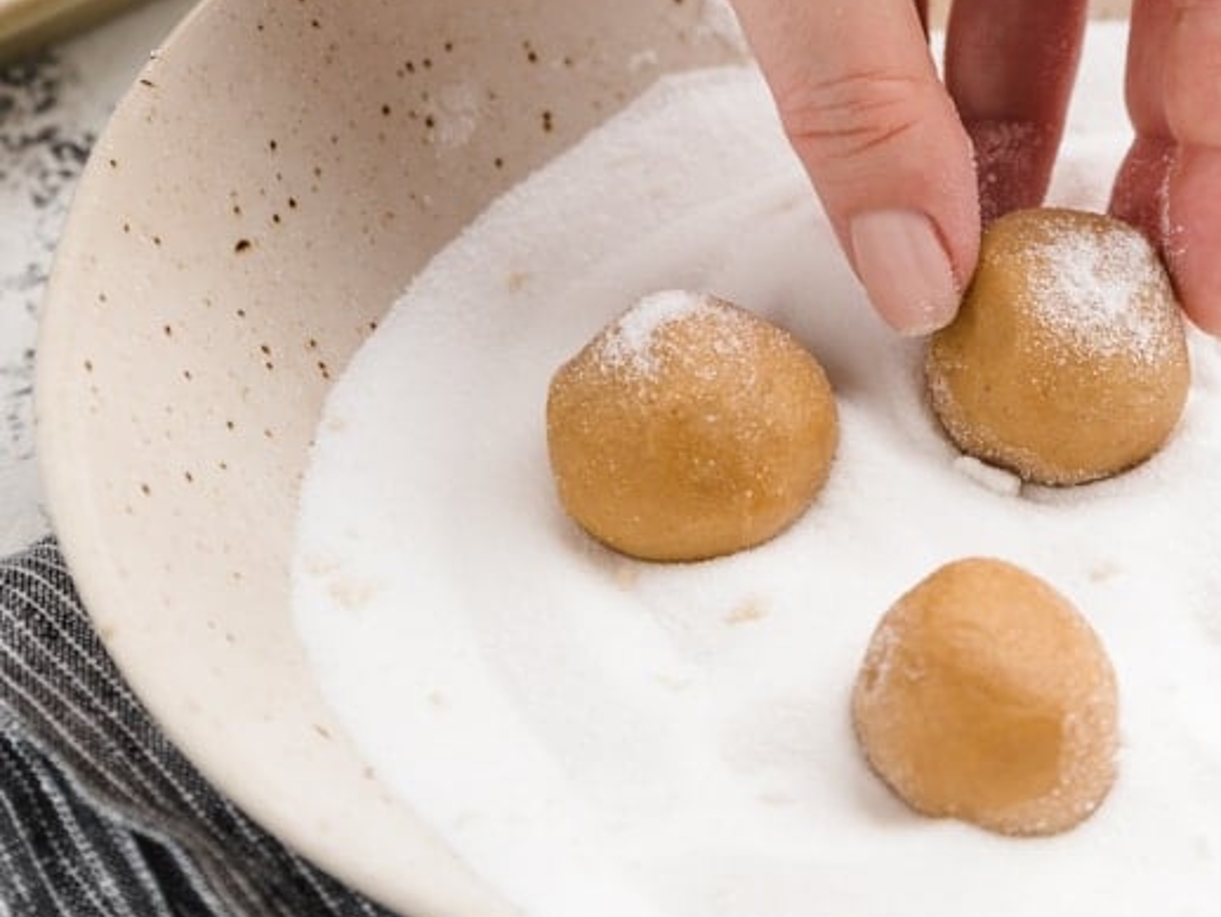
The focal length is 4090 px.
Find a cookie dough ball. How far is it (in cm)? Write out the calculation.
Position in the image: (689, 430)
Edges: (550, 451), (833, 408)
Apparent span = sqrt((833 - 550)**2 + (451 - 408)**2) = 286 px
Actual span ~ 3.5 cm
Depth = focal length * actual span / apparent span = 4090 * 3.5 / 286 = 50.1 cm
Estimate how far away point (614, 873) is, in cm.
45.5
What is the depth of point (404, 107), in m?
0.548
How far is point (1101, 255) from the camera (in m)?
0.511
